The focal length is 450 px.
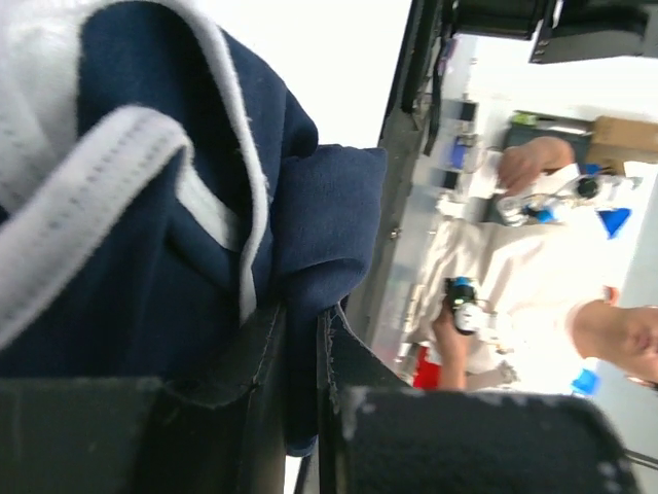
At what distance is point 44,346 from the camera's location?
2.75 inches

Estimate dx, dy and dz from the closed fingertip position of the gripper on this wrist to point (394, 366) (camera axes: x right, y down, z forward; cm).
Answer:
(12.3, 19.3, 63.5)

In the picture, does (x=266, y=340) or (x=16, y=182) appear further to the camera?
(x=266, y=340)

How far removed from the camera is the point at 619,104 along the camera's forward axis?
1.927 m

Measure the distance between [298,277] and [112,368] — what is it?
0.056m

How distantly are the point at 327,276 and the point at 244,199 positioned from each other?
0.115ft

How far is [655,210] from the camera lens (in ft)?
6.934

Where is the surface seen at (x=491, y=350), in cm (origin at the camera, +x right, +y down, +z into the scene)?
(39.4, 25.0, 107.8)

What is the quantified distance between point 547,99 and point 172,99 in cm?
227.3

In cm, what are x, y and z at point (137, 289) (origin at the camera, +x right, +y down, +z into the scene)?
(-3.3, 0.7, 7.5)

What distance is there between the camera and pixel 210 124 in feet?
0.282

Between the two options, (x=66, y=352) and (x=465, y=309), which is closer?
(x=66, y=352)

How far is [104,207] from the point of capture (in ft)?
0.223

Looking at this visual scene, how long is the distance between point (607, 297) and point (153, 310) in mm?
1256

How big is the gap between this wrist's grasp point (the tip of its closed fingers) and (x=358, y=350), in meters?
0.058

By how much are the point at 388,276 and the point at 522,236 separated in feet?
2.665

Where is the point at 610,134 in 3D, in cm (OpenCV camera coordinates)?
(121.7, -48.7, 193.7)

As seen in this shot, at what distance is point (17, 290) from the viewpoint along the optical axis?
6.4 cm

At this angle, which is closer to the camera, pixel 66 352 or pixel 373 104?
pixel 66 352

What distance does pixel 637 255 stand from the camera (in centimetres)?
211.1

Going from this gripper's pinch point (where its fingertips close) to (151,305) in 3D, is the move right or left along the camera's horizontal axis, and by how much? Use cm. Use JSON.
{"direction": "left", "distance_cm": 2.6}

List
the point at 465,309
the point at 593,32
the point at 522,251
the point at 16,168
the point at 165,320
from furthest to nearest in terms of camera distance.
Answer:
the point at 522,251
the point at 465,309
the point at 593,32
the point at 165,320
the point at 16,168

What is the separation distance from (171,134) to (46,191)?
0.066 feet

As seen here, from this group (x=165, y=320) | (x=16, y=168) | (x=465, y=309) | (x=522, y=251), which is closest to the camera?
(x=16, y=168)

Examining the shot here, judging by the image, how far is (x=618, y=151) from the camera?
1.976 meters

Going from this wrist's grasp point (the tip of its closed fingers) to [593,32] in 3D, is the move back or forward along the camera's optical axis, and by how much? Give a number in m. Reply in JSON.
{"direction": "forward", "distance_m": 0.116}

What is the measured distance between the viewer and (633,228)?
2.121 meters
